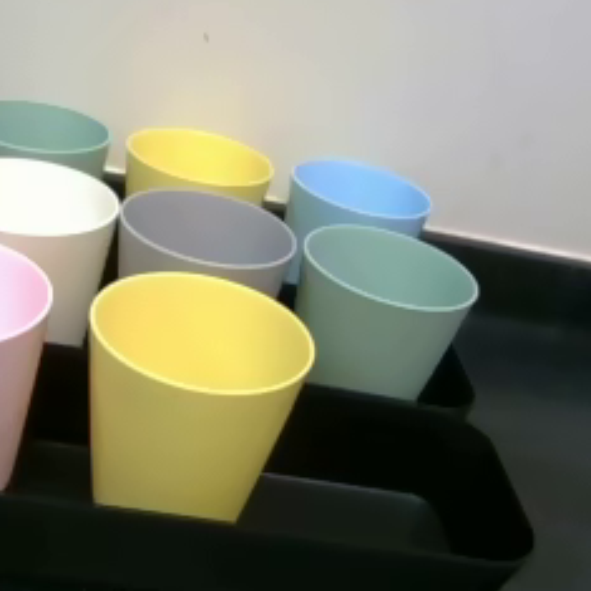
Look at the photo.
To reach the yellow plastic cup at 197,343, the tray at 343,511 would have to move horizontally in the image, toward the left.
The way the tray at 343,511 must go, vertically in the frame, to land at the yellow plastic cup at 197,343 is up.
